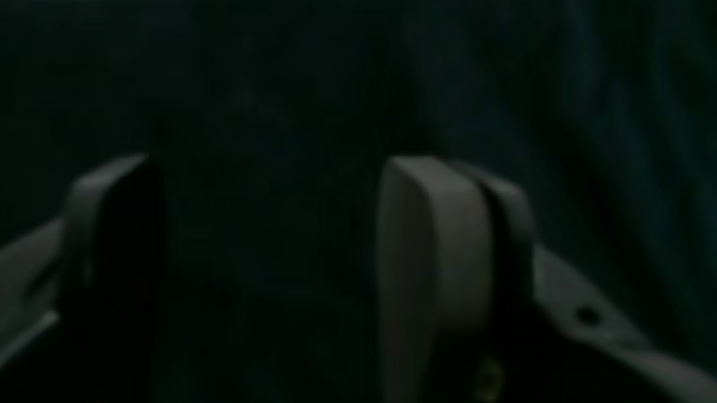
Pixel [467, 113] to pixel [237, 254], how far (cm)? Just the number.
9.4
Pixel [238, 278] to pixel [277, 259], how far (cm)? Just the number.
1.4
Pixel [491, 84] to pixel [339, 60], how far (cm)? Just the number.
5.4
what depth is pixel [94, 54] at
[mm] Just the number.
234
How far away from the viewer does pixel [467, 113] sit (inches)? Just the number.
9.7
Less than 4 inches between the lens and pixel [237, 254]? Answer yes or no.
no
